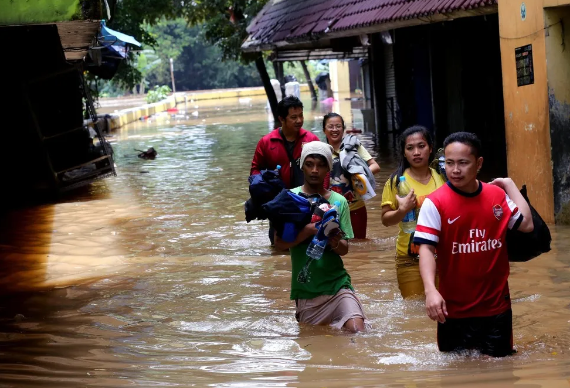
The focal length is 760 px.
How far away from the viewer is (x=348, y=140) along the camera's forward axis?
25.9 ft

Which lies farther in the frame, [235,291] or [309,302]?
[235,291]

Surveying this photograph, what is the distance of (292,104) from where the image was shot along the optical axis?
7091mm

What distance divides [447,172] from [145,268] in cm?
511

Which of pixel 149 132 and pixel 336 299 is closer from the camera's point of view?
pixel 336 299

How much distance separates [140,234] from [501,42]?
5.44 meters

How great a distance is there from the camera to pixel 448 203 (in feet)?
13.4

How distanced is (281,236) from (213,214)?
6.71 metres

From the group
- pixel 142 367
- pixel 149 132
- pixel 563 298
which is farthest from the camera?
pixel 149 132

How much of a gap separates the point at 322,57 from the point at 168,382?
21.2 m

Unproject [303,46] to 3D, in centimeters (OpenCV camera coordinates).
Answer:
(55, -438, 2243)

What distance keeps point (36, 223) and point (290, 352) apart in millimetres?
7620

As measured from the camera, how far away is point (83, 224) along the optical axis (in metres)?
11.4

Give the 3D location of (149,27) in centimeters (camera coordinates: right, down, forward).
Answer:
(-1196, -1470, 6659)

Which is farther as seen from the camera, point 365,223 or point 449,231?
point 365,223

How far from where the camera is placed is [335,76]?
49948 mm

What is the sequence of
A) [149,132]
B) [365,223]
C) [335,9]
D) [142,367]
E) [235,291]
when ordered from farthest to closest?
[149,132] > [335,9] > [365,223] > [235,291] > [142,367]

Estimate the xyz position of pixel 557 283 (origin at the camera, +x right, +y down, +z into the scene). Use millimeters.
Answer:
(2389, 784, 6635)

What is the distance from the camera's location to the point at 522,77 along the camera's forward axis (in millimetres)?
9223

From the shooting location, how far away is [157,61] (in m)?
61.0

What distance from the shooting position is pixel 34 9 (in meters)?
6.59

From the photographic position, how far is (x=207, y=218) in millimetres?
11298

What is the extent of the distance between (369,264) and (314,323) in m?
2.85
